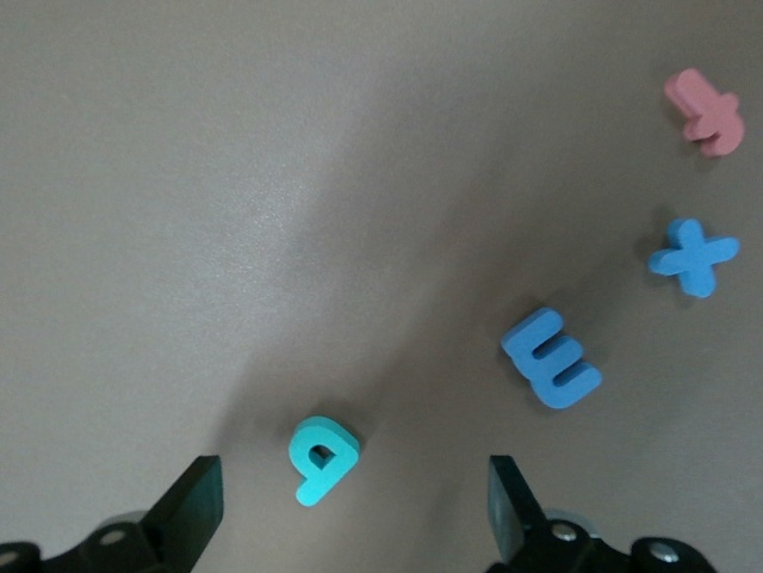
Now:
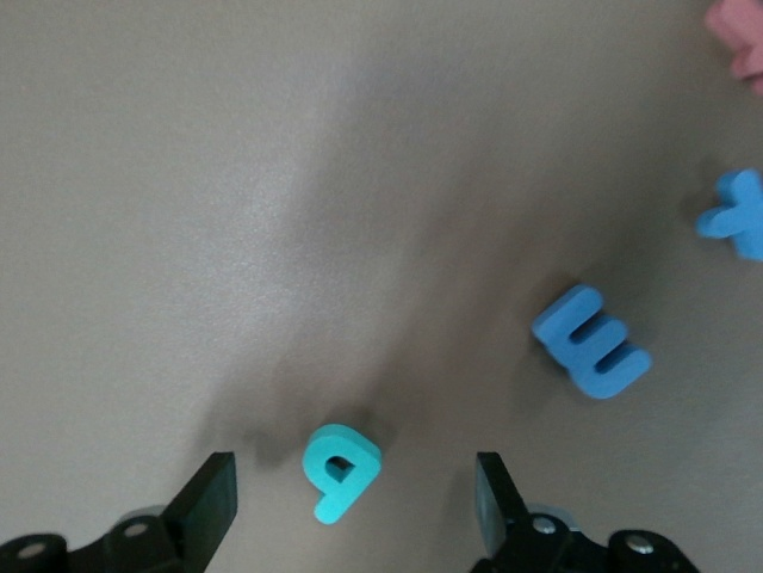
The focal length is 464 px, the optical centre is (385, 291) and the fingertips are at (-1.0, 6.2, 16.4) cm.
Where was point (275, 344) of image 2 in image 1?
[272, 341]
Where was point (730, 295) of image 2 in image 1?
[673, 325]
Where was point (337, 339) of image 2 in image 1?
[328, 340]
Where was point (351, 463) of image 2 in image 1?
[332, 452]
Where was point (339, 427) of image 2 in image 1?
[323, 420]
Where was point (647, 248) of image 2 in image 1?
[605, 280]
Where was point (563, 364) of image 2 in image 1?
[526, 376]
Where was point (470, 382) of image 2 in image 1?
[444, 386]
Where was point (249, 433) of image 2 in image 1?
[241, 420]
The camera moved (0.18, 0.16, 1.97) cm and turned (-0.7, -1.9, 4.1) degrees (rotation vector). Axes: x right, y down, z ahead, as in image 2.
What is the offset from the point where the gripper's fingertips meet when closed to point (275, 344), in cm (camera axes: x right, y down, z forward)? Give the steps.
In image 1: (272, 341)
Lens distortion: small
With the camera's turn undone = (272, 341) rotated by (0.7, 1.9, -4.1) degrees = (292, 342)
Disparity in x = 292 − 275 = 17 px
Pixels from centre = 292 − 385 = -93 px
Depth = (focal length × move right − pixels from centre × move ahead) ÷ disparity = (464 × 0.18 − (-93) × 1.97) ÷ 17 = (83.52 − (-183.21)) ÷ 17 = 266.73 ÷ 17 = 15.7 cm
Right of the camera = (x − centre x) × depth ÷ focal length = (275 − 385) × 15.7 ÷ 464 = -3.7 cm
Down from the camera = (y − centre y) × depth ÷ focal length = (344 − 291) × 15.7 ÷ 464 = 1.8 cm
Offset = (right, down, depth) − fingertips = (-3.7, 1.8, 15.7) − (-1.0, 6.2, 16.4) = (-2.7, -4.4, -0.7) cm
Would closing now pinch that exact spot? no
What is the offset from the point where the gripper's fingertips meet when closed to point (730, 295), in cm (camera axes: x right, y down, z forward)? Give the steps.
In image 1: (673, 325)
Lens distortion: small
With the camera's turn undone = (673, 325) rotated by (0.7, 1.9, -4.1) degrees = (696, 298)
Disparity in x = 696 − 730 = -34 px
Pixels from centre = 696 − 385 = 311 px
Depth = (focal length × move right − pixels from centre × move ahead) ÷ disparity = (464 × 0.18 − 311 × 1.97) ÷ (-34) = (83.52 − 612.67) ÷ (-34) = -529.15 ÷ (-34) = 15.6 cm
Right of the camera ≈ 11.8 cm
Down from the camera ≈ 0.1 cm
Offset = (right, down, depth) − fingertips = (11.8, 0.1, 15.6) − (-1.0, 6.2, 16.4) = (12.8, -6.1, -0.8) cm
Would closing now pinch that exact spot? no
